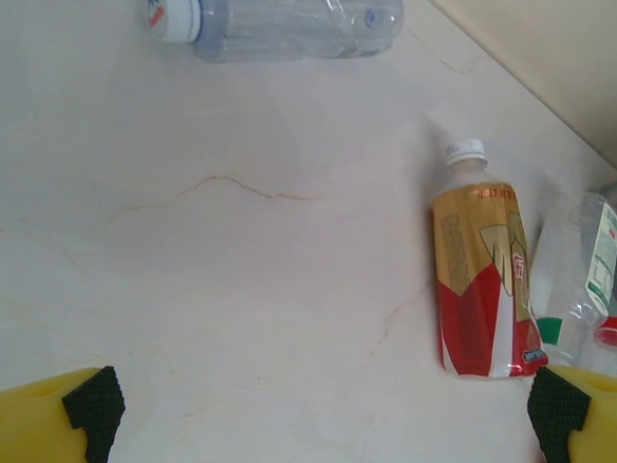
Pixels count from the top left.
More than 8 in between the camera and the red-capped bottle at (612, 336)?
Yes.
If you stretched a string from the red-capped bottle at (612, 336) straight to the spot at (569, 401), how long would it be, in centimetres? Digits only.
43.9
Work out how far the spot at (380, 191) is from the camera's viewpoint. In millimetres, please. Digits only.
322
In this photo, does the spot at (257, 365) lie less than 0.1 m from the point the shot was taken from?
No.
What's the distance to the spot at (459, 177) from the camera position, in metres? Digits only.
0.330
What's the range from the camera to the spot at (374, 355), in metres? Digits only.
0.280
